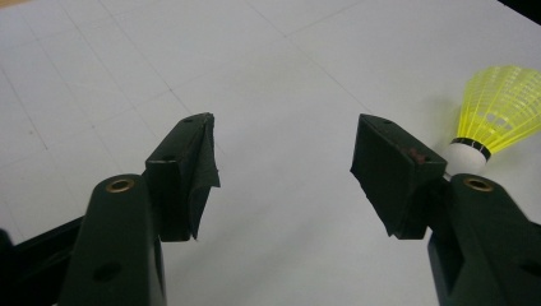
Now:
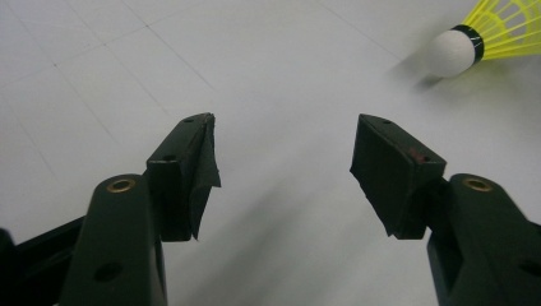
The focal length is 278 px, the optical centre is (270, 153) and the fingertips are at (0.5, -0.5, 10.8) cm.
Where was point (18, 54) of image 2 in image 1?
[63, 115]
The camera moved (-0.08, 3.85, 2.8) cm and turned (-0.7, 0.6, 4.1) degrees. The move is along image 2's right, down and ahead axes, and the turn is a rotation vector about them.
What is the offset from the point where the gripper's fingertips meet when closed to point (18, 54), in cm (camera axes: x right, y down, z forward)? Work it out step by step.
In image 1: (63, 115)
Lens distortion: small
With the camera's turn undone = (63, 115) rotated by (0.7, -0.6, -4.1) degrees = (56, 126)
Disparity in y = 126 − 54 = 72 px
Pixels from centre = 126 − 153 = -27 px
Depth = (focal length × move down − pixels from centre × move ahead) / disparity = (278 × 3.85 − (-27) × 2.8) / 72 = (1070.3 − (-75.6)) / 72 = 1145.9 / 72 = 15.9 cm
Right of the camera ≈ -14.6 cm
Down from the camera ≈ -5.8 cm
Offset = (right, down, depth) − fingertips = (-14.6, -5.8, 15.9) − (0.5, -0.5, 10.8) = (-15.1, -5.3, 5.1) cm
Between the fingers? no
